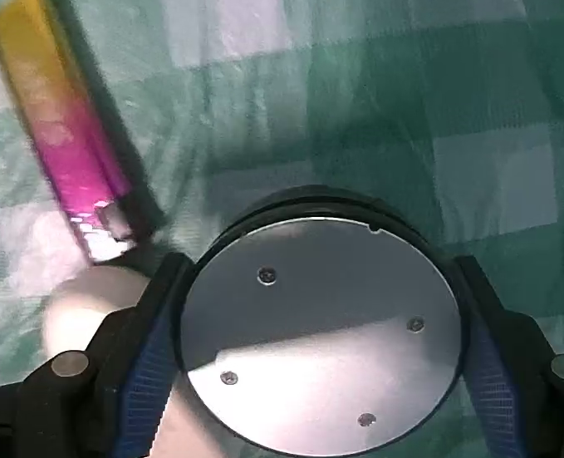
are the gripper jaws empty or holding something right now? They're closed around a round, silver-faced object.
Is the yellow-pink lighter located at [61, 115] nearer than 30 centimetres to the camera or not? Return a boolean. true
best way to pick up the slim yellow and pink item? Grasp gently across its narrow width
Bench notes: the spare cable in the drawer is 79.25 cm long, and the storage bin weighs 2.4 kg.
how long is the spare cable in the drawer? The spare cable is 79.25 cm long.
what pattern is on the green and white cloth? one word Checkered
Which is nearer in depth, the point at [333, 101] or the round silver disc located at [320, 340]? the round silver disc located at [320, 340]
